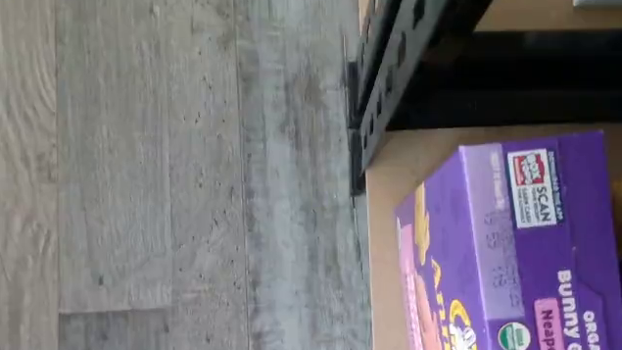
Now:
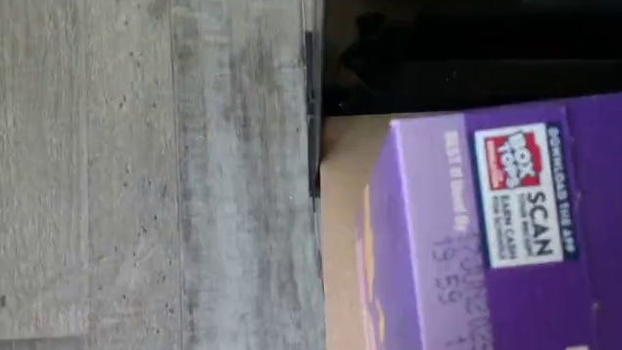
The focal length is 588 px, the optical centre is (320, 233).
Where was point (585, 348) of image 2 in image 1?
[568, 271]
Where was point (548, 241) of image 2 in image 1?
[548, 213]
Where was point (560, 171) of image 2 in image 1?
[555, 175]
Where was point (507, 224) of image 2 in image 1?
[526, 203]
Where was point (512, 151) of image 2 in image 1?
[528, 164]
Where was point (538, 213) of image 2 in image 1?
[542, 198]
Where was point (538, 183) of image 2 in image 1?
[542, 182]
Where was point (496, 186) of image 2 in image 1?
[519, 183]
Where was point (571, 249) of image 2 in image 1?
[561, 218]
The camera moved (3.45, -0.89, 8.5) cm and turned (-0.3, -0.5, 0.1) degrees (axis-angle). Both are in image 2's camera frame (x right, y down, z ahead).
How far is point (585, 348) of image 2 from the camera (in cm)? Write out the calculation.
In image 1: (568, 271)
Lens distortion: small
Without the rotation = (568, 271) rotated by (0.3, 0.5, -0.1) degrees = (574, 268)
Parallax in y = 268 - 348 = -80 px
Pixels from centre = 268 - 233 = 35 px
Depth = (focal length * move down - pixels from centre * move ahead) / parallax = (588 * (-0.89) - 35 * 8.5) / (-80) = (-523.32 - 297.5) / (-80) = -820.82 / (-80) = 10.3 cm
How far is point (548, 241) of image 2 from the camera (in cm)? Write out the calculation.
In image 1: (548, 213)
Lens distortion: small
Without the rotation = (548, 213) rotated by (0.3, 0.5, -0.1) degrees = (554, 209)
Parallax in y = 209 - 241 = -32 px
Pixels from centre = 209 - 233 = -24 px
Depth = (focal length * move down - pixels from centre * move ahead) / parallax = (588 * (-0.89) - (-24) * 8.5) / (-32) = (-523.32 - (-204)) / (-32) = -319.32 / (-32) = 10.0 cm
